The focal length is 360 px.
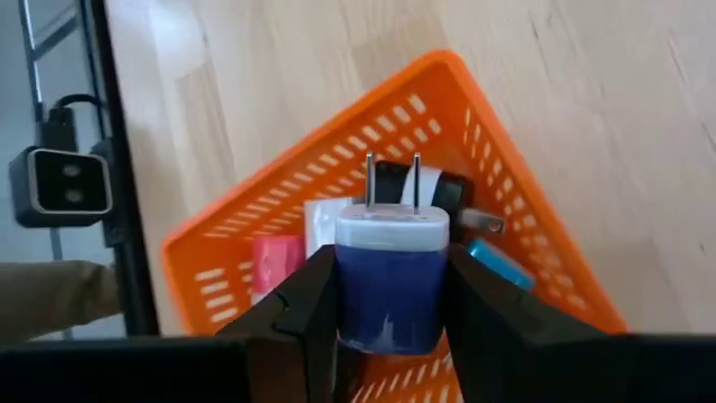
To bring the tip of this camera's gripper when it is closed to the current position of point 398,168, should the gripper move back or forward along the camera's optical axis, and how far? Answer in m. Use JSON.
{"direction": "forward", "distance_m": 0.037}

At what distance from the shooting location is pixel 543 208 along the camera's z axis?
10.7 cm

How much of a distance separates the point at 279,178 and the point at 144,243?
15.9cm

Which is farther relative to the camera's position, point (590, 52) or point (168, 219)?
point (168, 219)

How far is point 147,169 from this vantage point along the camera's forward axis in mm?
251

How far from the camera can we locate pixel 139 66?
0.26 m

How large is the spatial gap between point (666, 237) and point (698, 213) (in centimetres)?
1.3

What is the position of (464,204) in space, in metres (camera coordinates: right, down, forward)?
(0.041, 0.002, 0.139)

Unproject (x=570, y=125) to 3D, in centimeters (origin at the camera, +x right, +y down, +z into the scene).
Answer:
(8.8, -3.0, 14.9)

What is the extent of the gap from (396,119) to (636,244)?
0.337ft

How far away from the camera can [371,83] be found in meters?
0.19

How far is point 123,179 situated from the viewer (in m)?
0.25

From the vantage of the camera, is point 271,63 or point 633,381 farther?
point 271,63

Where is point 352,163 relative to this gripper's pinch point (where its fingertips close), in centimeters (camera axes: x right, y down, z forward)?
(-1.2, -3.3, 4.4)

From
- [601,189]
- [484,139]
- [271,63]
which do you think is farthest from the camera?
[271,63]

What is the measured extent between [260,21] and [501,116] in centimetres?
15.3

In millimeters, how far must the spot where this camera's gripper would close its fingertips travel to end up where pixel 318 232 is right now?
41

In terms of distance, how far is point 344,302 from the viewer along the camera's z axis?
0.09 m

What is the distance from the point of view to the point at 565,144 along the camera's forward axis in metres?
0.15

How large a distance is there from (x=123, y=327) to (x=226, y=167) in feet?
0.45

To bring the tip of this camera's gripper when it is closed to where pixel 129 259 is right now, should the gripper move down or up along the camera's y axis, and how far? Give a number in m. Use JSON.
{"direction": "down", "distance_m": 0.022}

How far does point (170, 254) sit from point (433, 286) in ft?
0.40

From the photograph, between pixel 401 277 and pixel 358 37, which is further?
pixel 358 37

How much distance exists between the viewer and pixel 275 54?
8.32 inches

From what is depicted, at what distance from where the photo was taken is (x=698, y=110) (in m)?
0.13

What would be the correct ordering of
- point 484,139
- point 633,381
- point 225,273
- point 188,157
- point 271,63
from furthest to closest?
point 188,157 > point 271,63 > point 225,273 > point 484,139 > point 633,381

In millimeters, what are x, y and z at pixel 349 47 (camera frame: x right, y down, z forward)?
(-4, -80, 192)
